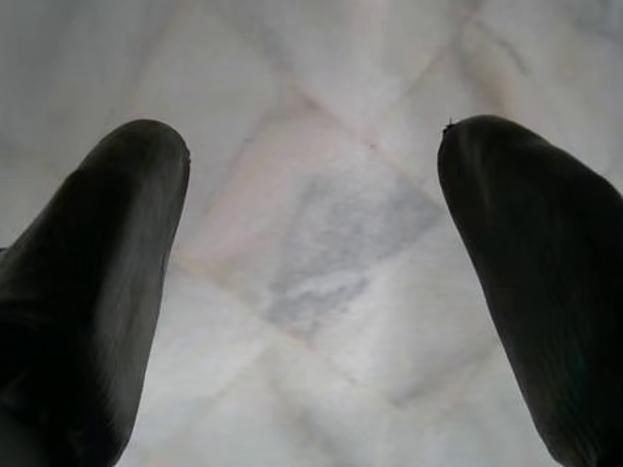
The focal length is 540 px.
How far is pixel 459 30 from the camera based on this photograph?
63.2cm

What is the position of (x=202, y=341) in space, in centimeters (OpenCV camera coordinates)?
(-13.0, 12.8, 63.6)

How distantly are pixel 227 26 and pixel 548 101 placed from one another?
1.334 ft

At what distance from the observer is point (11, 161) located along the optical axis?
56.3 centimetres

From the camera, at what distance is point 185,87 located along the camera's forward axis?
584 mm

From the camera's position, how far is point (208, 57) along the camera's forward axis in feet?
1.914

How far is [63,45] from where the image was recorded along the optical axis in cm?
55.4

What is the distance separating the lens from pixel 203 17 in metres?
0.575

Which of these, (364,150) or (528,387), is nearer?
(528,387)

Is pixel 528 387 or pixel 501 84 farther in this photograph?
pixel 501 84

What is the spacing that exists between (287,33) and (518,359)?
575 millimetres

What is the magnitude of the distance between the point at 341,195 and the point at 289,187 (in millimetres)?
64

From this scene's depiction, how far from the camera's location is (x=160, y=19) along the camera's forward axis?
0.567m

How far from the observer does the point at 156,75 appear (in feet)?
1.891

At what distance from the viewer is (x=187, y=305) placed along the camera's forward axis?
0.626 meters

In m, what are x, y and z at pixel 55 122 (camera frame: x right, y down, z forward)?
(-0.281, -0.122, 0.565)

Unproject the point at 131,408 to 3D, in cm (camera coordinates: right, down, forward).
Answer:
(-2.5, 2.4, 7.4)

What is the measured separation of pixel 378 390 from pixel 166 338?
27.1cm

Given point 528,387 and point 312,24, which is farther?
point 312,24

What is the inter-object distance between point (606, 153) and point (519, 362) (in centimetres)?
72.5

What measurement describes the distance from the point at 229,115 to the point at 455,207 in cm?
53.4

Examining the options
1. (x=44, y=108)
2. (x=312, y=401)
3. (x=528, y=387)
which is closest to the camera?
(x=528, y=387)

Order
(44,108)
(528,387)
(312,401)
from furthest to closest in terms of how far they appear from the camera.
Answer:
(312,401) > (44,108) > (528,387)
